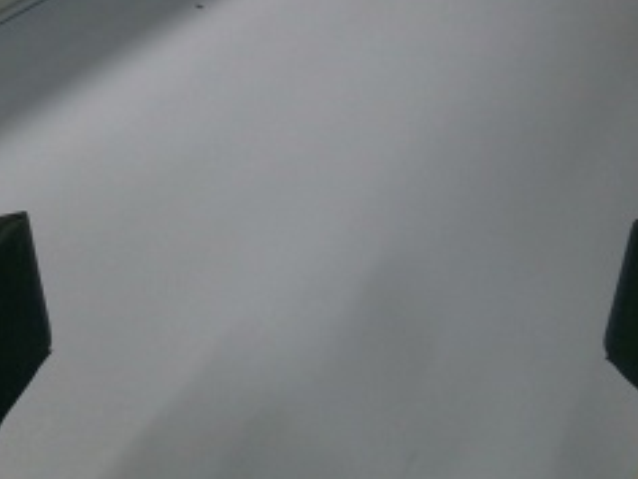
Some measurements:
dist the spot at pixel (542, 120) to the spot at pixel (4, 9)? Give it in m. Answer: Approximately 0.190 m
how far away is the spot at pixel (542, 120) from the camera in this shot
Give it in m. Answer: Approximately 0.207 m
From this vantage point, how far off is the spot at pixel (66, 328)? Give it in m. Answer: Approximately 0.140 m
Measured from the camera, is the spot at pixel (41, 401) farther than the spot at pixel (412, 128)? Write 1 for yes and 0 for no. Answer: 0
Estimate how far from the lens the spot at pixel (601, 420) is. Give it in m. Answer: Approximately 0.145 m
